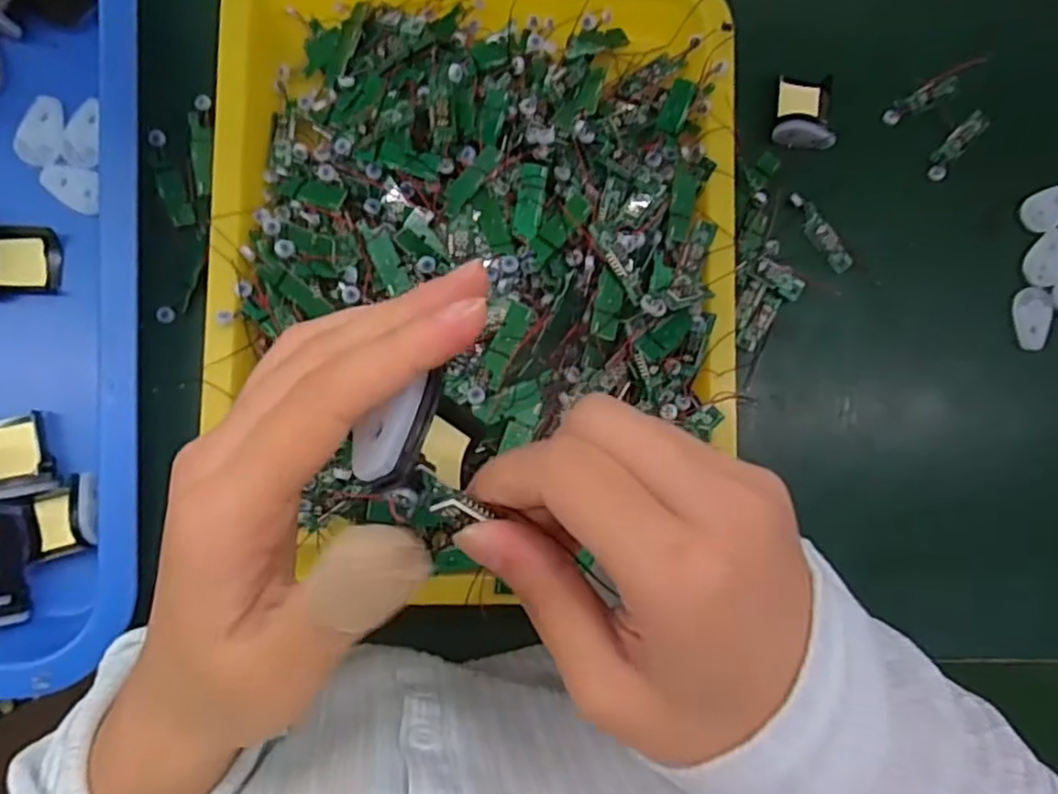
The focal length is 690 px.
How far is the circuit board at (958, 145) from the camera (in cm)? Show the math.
Edge pixels: (983, 113), (927, 178)
Actual span ≈ 5.0 cm
Span in the image = √((983 - 927)² + (178 - 113)²) = 86 px
Distance from the camera = focal length · actual span / span in the image = 690 · 5.0 / 86 = 40.1 cm
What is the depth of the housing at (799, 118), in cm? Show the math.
Edge pixels: (803, 81), (803, 149)
Actual span ≈ 3.8 cm
Span in the image = 149 - 81 = 68 px
Distance from the camera = focal length · actual span / span in the image = 690 · 3.8 / 68 = 38.6 cm
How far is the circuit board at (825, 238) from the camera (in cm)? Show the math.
Edge pixels: (790, 196), (849, 268)
Actual span ≈ 5.3 cm
Span in the image = √((849 - 790)² + (268 - 196)²) = 93 px
Distance from the camera = focal length · actual span / span in the image = 690 · 5.3 / 93 = 39.3 cm
